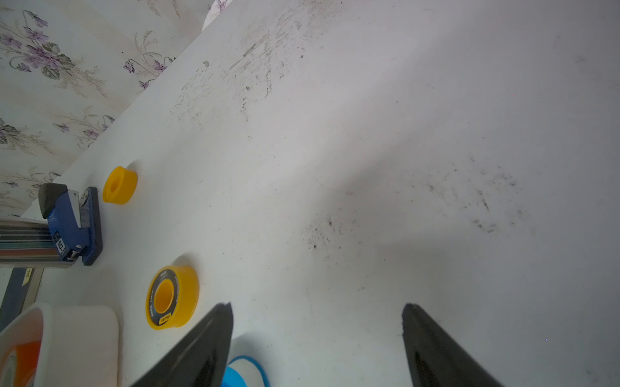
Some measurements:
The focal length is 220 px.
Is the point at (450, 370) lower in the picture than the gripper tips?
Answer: Yes.
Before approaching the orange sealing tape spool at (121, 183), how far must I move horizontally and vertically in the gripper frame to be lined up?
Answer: Left: 29.0 cm and down: 4.7 cm.
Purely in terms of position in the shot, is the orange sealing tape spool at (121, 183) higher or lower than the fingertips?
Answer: Higher.
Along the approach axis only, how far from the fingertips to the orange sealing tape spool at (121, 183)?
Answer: 23.4 cm.
